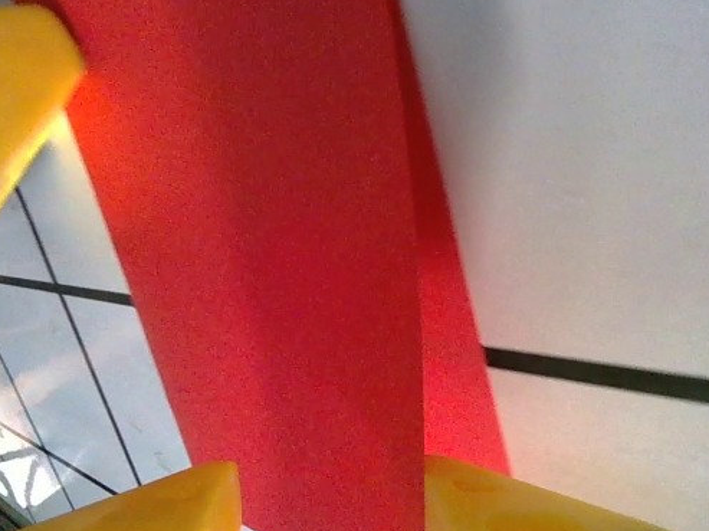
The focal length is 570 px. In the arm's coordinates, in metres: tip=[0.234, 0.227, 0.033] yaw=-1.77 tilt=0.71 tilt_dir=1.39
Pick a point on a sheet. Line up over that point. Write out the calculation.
Sheet: pixel (268, 245)
Where the gripper would land: (394, 418)
Gap right in the picture ≈ -0.030 m
Gap up in the picture ≈ 0.029 m
Picture right, in the arm's axes = (cos(yaw), sin(yaw)) = (cos(-1.77), sin(-1.77)) = (-0.198, -0.980)
Picture up, in the arm's axes = (-sin(yaw), cos(yaw)) = (0.980, -0.198)
Move = gap right × picture right + gap up × picture up = -0.030 × (-0.198, -0.980) + 0.029 × (0.980, -0.198) = (0.034, 0.024) m
Goal = tip + move = (0.234, 0.227) + (0.034, 0.024) = (0.268, 0.251) m
Distance to move = √(0.034² + 0.024²) = 0.042 m
Lined up before moving (within 0.02 m)? 0.042 ≥ 0.02, so no
